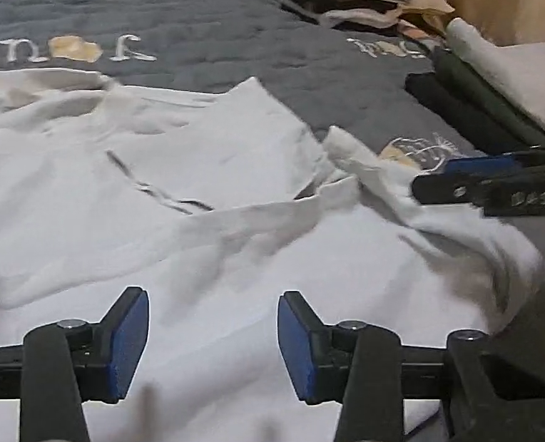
> Which is the more faraway one, the spot at pixel column 506, row 139 or the spot at pixel column 267, row 195? Return JSON.
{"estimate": "spot at pixel column 506, row 139"}
> What's the range from the camera to the spot at pixel column 357, row 193, in centimeters? A rough figure will do. Return JSON.
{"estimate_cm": 39}
> Report the depth value at the spot at pixel column 1, row 55. [centimeters] A rough figure will do. Return JSON.
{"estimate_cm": 46}
> What's the camera depth reading for the spot at pixel column 274, row 37, in centimeters? A rough figure will do. Return JSON.
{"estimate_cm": 73}
> Give me the depth of the spot at pixel column 429, row 289. [centimeters] A rough figure will do. Return JSON.
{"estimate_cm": 33}
> Report the depth value at the spot at pixel column 323, row 13. [centimeters] A rough figure will do. Return JSON.
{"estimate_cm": 89}
